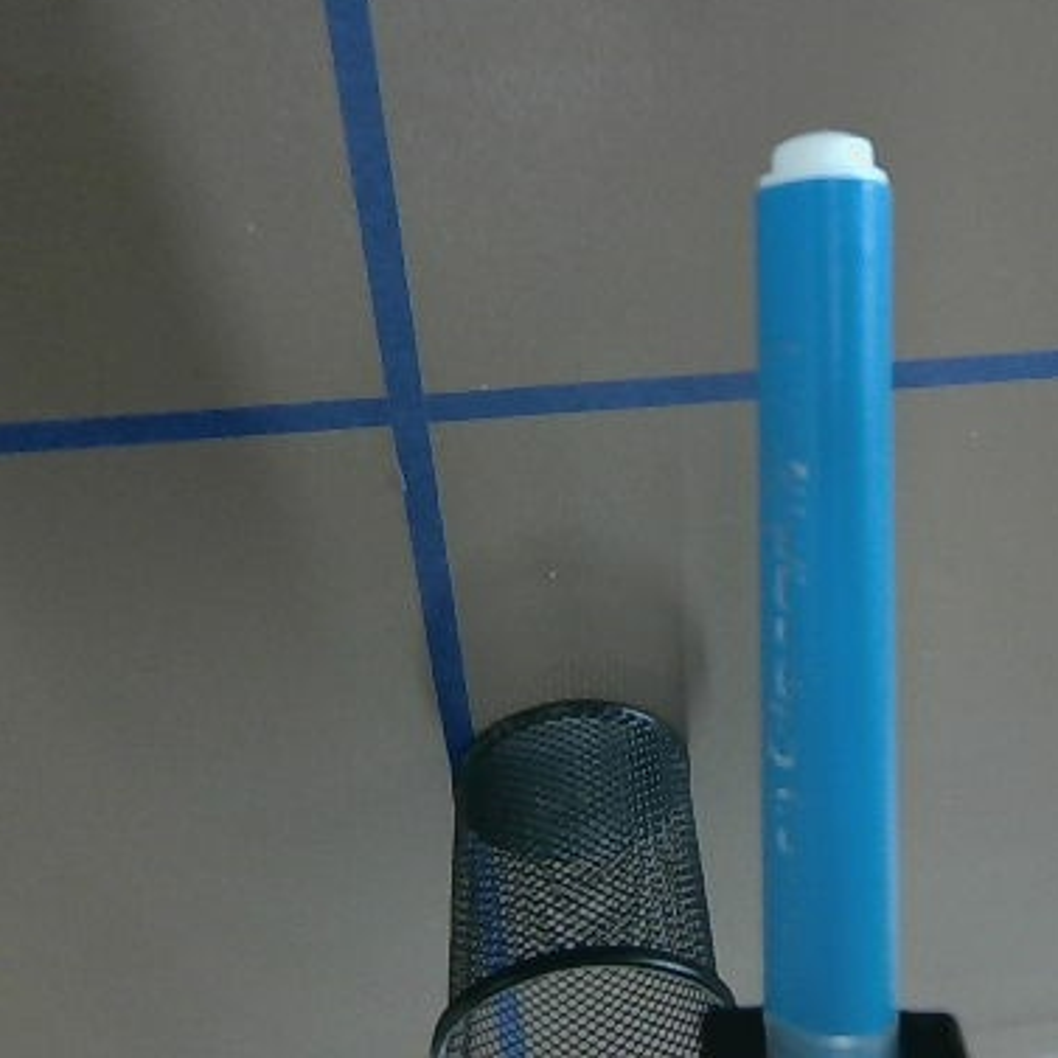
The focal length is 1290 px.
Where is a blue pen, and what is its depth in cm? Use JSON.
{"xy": [823, 195], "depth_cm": 12.7}
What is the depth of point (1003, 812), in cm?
50.5
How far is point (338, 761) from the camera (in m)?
0.437
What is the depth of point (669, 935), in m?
0.367
